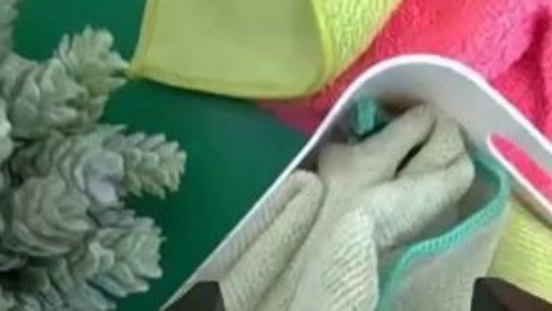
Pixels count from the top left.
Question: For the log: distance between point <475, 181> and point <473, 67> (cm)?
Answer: Approx. 4.1 centimeters.

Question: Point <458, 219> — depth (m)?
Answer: Approx. 0.178 meters.

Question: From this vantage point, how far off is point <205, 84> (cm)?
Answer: Approx. 23.6 centimeters.

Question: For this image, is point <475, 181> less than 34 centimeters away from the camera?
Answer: Yes.

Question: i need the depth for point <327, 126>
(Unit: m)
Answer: Approx. 0.178 meters.

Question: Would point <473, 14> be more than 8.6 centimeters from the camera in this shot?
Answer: Yes.

